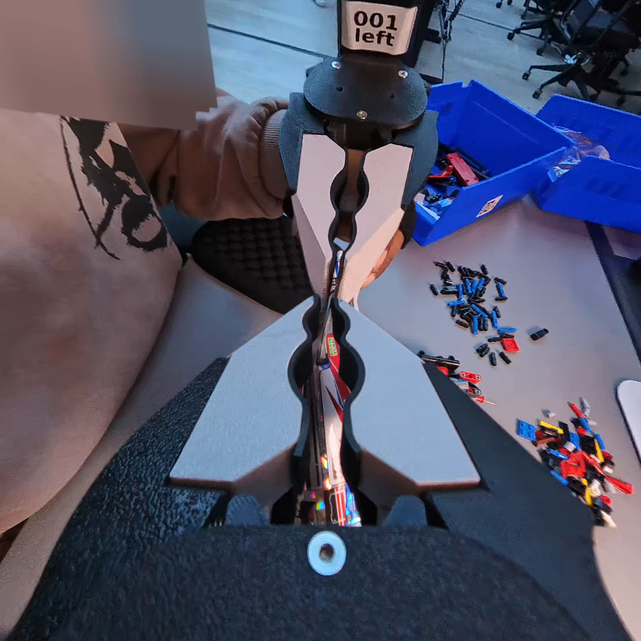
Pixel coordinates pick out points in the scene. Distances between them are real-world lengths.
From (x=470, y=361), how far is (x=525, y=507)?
13.02 inches

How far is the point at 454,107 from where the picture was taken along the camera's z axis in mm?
572

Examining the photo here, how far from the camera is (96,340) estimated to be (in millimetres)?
255

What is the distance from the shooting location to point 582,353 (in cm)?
38.7

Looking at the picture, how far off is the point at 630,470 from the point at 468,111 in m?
0.597

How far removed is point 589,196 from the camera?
0.511 meters

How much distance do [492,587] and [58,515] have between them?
307mm

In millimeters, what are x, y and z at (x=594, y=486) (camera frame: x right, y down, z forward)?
(261, 157, 291)

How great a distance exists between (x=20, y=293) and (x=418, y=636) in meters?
0.261

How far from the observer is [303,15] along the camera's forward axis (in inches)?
119.03

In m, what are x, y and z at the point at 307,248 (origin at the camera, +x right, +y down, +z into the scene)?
(-0.006, -0.037, 0.166)

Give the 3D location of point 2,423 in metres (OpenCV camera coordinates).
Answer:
(-0.190, 0.062, 0.196)

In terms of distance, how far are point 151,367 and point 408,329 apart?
0.275 meters

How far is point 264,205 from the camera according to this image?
34.4 centimetres

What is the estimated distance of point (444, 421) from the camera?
0.245 ft

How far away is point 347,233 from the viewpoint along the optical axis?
235mm

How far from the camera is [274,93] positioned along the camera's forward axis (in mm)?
2152

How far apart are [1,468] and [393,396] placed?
250 mm
